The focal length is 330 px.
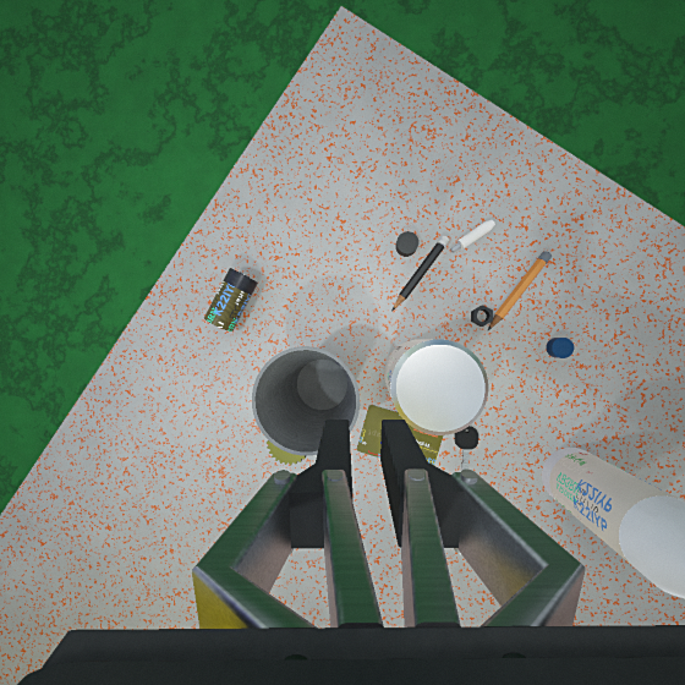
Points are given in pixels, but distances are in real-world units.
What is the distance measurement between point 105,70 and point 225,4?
43.3cm

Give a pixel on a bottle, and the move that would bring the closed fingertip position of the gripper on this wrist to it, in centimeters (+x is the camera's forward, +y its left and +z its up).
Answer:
[623, 514], offset (10.8, -19.8, -8.7)

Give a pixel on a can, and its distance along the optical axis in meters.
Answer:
(436, 385), 0.248 meters

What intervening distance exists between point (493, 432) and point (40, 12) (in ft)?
5.825

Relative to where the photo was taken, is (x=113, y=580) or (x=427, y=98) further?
(x=113, y=580)

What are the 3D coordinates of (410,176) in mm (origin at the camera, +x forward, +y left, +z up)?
(357, -74, 180)

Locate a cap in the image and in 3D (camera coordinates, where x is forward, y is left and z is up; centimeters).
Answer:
[406, 244], at (34.4, -6.7, 10.3)

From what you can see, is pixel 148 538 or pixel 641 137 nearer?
pixel 148 538

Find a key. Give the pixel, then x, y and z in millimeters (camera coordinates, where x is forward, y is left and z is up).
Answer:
[466, 443], at (351, -133, -108)

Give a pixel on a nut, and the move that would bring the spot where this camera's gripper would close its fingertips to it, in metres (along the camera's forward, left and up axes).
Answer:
(486, 311), offset (0.211, -0.142, 0.073)

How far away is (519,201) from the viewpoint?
348 millimetres

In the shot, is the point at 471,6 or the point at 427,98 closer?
the point at 427,98

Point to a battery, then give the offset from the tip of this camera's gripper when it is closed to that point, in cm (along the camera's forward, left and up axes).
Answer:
(230, 300), offset (20.6, 12.6, 8.4)

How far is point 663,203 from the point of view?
3.018 ft

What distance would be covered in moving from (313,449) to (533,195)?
0.341m

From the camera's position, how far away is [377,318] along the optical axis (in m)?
0.361

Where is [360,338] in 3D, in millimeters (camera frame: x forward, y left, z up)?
(362, -20, 5)

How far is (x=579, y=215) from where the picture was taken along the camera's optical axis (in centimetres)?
34.3

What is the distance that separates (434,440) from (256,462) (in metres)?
0.201

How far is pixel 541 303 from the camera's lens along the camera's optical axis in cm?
34.7

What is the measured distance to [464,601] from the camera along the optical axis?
1.168 feet

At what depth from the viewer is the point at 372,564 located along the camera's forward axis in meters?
0.363

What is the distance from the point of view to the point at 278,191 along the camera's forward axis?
368 millimetres
